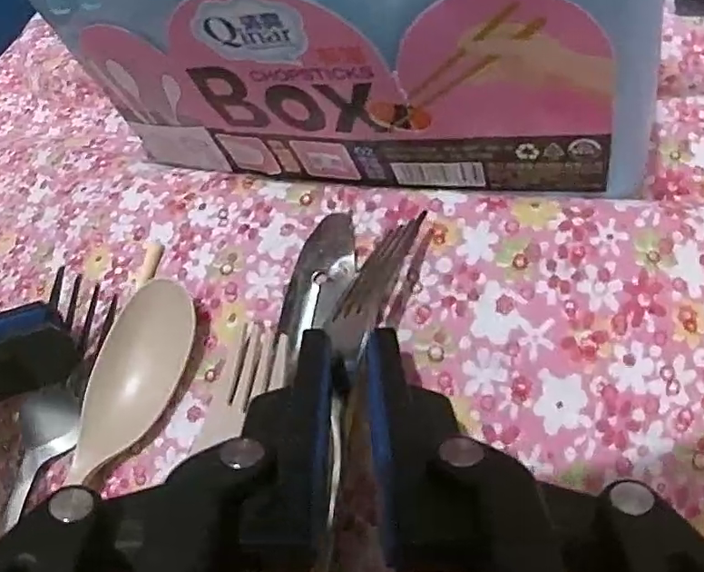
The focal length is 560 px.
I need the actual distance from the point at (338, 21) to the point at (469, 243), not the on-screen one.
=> 6.7 centimetres
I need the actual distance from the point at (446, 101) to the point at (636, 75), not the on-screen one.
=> 4.5 centimetres
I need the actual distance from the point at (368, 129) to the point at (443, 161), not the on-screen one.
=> 2.2 centimetres
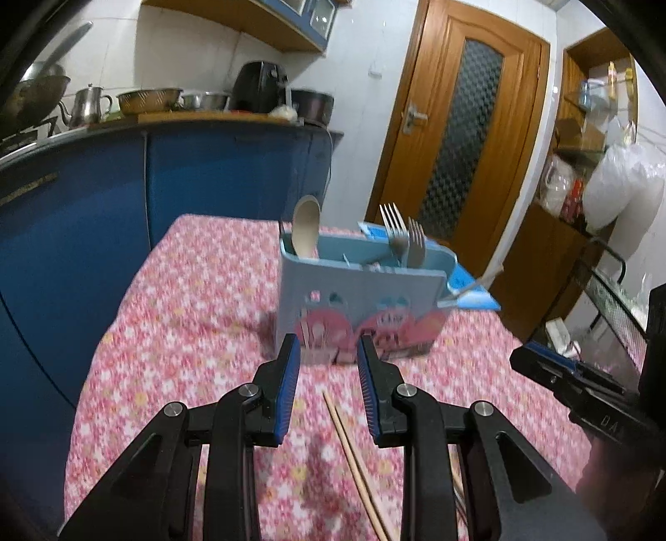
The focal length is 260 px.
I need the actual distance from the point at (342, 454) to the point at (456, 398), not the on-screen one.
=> 14.0 centimetres
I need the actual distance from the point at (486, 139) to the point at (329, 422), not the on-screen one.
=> 153.7 centimetres
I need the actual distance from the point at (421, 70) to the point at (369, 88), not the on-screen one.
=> 33.9 centimetres
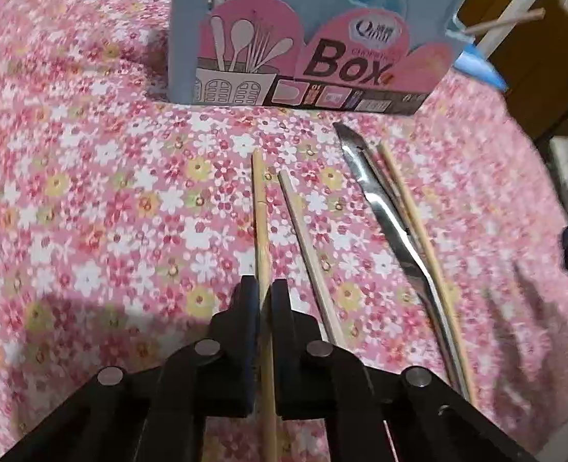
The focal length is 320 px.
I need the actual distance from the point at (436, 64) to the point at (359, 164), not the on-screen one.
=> 9.0 centimetres
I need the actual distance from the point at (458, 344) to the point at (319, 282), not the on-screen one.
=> 8.8 centimetres
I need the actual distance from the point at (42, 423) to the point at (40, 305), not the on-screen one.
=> 6.9 centimetres
